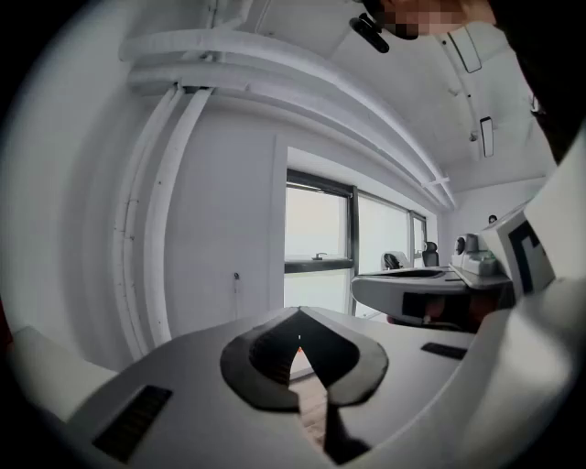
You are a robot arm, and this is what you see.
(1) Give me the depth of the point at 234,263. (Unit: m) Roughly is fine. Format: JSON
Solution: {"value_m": 0.75}
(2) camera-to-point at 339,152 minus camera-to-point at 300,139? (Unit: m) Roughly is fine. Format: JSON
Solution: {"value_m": 0.15}
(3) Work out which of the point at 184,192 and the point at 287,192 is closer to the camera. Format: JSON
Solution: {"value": "point at 184,192"}
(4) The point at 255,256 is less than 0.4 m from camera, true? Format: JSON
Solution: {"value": false}
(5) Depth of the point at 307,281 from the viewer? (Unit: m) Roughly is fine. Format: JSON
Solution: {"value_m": 1.29}
